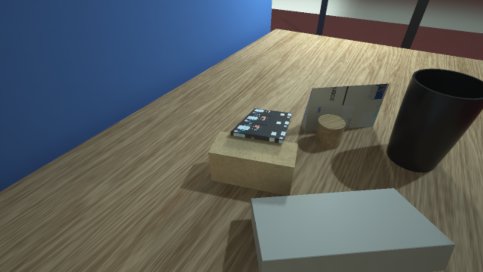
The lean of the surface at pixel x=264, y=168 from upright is 0 degrees.
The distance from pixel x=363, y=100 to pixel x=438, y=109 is 127 millimetres.
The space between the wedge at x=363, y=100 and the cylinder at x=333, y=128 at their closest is 11 millimetres.
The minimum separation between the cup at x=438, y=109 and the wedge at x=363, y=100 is 44 millimetres.
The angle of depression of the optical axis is 38 degrees.
